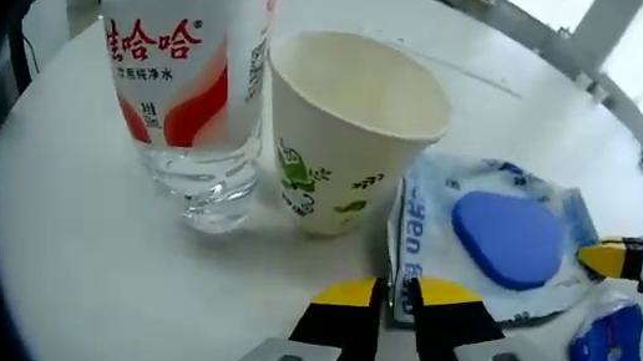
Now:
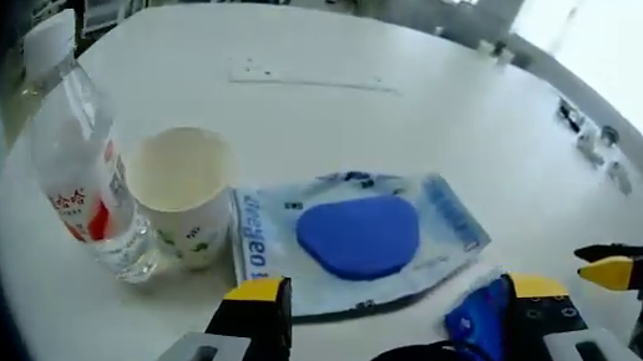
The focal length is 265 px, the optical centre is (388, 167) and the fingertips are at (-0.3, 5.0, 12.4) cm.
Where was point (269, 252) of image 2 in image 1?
[426, 236]
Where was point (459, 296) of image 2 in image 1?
[584, 321]
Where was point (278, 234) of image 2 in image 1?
[436, 216]
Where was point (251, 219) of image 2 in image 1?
[416, 190]
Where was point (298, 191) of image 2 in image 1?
[461, 168]
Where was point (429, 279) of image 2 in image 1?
[568, 299]
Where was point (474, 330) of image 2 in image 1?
[589, 358]
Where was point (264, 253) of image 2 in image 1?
[421, 237]
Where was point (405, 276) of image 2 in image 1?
[549, 292]
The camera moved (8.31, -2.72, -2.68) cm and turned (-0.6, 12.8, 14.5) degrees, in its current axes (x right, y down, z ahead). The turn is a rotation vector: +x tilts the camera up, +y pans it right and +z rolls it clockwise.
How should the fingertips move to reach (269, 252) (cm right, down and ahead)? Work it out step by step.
Match in image 1: (426, 236)
Lens distortion: too large to triangulate
Depth ≈ 17.0 cm
Right of the camera ≈ -8.5 cm
Down from the camera ≈ 6.1 cm
Offset = (right, down, depth) - fingertips = (-8.5, 6.1, 17.0) - (-0.3, 5.0, 12.4) = (-8.2, 1.1, 4.6) cm
Would closing now pinch that exact spot? no
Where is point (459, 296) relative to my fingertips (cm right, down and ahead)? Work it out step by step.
Match in image 1: (584, 321)
Lens distortion: too large to triangulate
Depth ≈ 20.7 cm
Right of the camera ≈ 6.3 cm
Down from the camera ≈ 11.4 cm
Offset = (right, down, depth) - fingertips = (6.3, 11.4, 20.7) - (-0.3, 5.0, 12.4) = (6.6, 6.4, 8.3) cm
Would closing now pinch that exact spot? no
